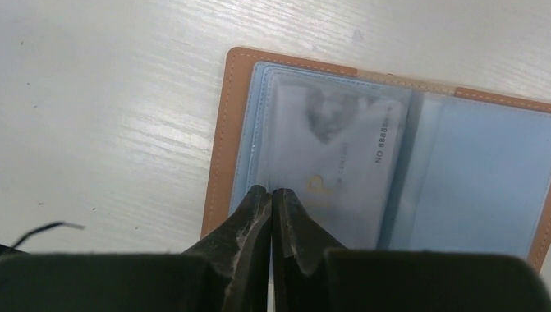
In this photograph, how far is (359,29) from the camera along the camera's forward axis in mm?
155

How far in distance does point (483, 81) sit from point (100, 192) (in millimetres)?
189

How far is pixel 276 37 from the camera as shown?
0.16m

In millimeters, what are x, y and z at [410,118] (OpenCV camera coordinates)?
(60, -17, 157)

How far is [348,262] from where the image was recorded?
0.121ft

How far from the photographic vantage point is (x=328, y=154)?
0.16 m

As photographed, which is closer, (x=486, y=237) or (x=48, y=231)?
(x=486, y=237)

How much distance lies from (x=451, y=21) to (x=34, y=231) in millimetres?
229

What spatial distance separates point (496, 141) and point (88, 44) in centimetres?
19.3

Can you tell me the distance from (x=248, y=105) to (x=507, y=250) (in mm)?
140

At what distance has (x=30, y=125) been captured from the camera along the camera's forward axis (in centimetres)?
17.6

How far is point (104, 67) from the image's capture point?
16.7cm

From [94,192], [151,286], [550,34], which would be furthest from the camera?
[94,192]

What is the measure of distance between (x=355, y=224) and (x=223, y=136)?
0.244 ft

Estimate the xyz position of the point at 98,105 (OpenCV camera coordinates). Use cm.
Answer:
(-8.5, -2.4, 17.1)

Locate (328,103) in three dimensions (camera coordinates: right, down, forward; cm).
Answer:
(2.3, -2.3, 15.5)

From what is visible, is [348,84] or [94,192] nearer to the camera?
[348,84]

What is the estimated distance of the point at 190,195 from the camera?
17.6cm

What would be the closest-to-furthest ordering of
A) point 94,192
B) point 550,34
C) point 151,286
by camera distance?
point 151,286 → point 550,34 → point 94,192

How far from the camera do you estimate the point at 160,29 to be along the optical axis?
162 millimetres

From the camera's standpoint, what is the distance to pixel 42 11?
0.541 ft

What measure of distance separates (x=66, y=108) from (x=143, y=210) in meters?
0.06
